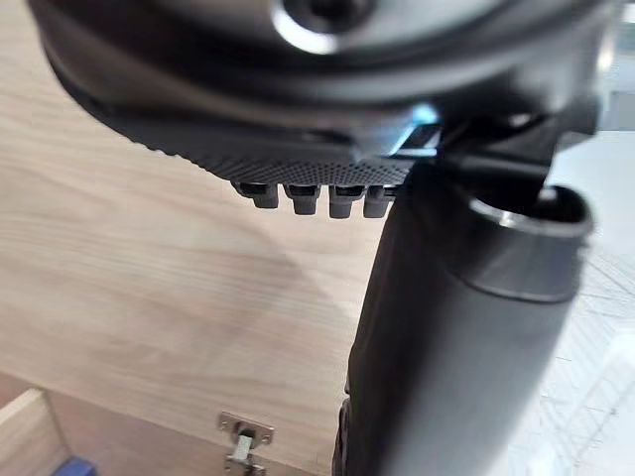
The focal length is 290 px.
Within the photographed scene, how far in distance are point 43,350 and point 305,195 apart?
0.351m

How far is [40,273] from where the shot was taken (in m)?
0.287

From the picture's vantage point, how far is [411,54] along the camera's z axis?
34 millimetres

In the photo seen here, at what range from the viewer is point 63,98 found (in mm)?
247

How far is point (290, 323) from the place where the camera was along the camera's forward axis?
251 mm

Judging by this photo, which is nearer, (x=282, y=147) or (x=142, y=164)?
(x=282, y=147)

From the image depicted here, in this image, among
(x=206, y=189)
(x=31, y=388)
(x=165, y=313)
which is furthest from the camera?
(x=31, y=388)

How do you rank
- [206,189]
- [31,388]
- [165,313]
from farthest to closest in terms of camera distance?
[31,388] > [165,313] > [206,189]

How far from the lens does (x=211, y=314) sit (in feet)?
0.862

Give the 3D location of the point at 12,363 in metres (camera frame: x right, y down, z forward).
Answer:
(-0.357, 0.124, 0.322)

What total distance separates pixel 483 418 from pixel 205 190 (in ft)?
0.798

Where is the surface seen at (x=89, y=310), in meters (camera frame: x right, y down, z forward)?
(-0.233, 0.056, 0.285)

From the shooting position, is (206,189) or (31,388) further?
(31,388)

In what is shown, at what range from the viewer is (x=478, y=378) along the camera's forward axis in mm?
47

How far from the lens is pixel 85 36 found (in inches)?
1.76

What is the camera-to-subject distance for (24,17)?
239 mm

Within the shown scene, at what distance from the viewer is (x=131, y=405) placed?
30.1 cm

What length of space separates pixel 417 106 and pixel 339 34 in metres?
0.013

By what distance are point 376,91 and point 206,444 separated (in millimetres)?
358

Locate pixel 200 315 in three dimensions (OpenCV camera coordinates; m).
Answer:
(-0.116, 0.056, 0.265)

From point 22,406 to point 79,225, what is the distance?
0.235m

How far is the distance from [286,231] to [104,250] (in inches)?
6.84
